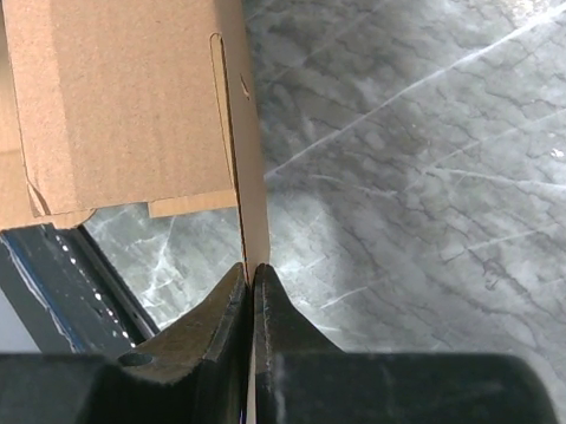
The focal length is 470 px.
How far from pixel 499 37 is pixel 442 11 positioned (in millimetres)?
26

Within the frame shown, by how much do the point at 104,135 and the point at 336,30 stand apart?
142mm

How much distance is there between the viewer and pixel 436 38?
19.7cm

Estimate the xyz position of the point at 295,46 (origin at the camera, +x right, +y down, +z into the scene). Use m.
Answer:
(0.006, -0.082, 0.232)

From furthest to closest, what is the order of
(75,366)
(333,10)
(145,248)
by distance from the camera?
(145,248), (333,10), (75,366)

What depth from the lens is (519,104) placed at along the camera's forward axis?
185 millimetres

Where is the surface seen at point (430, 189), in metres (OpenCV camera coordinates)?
(0.066, -0.010, 0.209)

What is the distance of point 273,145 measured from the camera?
0.818 ft

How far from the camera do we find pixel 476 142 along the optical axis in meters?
0.20

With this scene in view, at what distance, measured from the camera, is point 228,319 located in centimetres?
9.5

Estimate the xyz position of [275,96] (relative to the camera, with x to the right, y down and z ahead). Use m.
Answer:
(-0.004, -0.060, 0.243)

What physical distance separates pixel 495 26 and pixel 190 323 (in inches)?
6.56

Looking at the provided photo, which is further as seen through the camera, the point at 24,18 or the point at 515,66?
the point at 515,66

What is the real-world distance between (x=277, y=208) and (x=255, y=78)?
70mm

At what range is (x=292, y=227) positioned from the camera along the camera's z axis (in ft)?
0.83

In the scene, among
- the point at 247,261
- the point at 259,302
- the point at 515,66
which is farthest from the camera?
the point at 515,66

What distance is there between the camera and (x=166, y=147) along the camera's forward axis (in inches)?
4.60

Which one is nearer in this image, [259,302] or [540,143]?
[259,302]

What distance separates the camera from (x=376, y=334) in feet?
0.77

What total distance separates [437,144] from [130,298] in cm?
24.8

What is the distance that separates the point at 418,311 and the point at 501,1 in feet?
0.45

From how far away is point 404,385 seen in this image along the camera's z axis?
1.27 inches

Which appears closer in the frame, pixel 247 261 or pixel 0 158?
pixel 247 261
